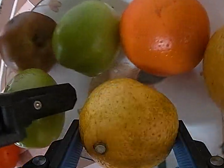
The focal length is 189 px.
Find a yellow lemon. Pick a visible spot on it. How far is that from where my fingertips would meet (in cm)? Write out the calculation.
Where the fingertips would meet: pixel (128, 127), depth ≈ 12.9 cm
Yellow lemon: pixel (128, 124), depth ≈ 8.5 cm
Forward = object depth - fingertip depth = 8.5 - 12.9 = -4.4 cm
Right of the fingertips ≈ 0.0 cm
Down from the fingertips ≈ -1.4 cm
Total distance = √(forward² + right² + down²) = √((-4.4)² + 0.0² + (-1.4)²) = 4.6 cm
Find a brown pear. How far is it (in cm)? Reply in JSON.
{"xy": [27, 40], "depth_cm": 14.1}
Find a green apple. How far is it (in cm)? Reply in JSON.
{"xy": [86, 36], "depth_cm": 12.6}
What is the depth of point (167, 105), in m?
0.096
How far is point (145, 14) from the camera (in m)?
0.109
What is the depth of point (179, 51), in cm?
10.7
